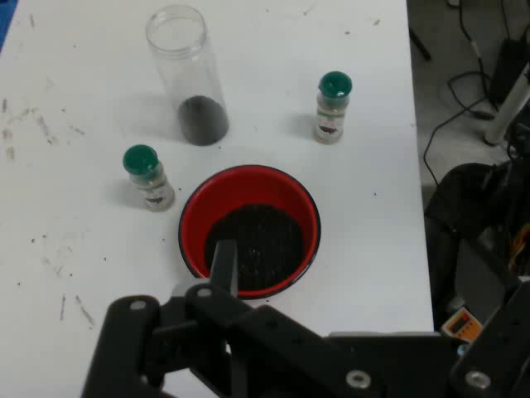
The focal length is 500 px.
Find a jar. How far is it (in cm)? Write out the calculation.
Location: (335, 83)
Edges: (317, 105), (345, 109)
Apparent span = √((345 − 317)² + (109 − 105)²) = 28 px
True span ≈ 3.3 cm
Distance from the camera = focal length × true span / apparent span = 500 × 3.3 / 28 = 58.9 cm
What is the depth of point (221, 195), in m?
0.584
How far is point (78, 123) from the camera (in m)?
0.687
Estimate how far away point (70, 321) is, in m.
0.569
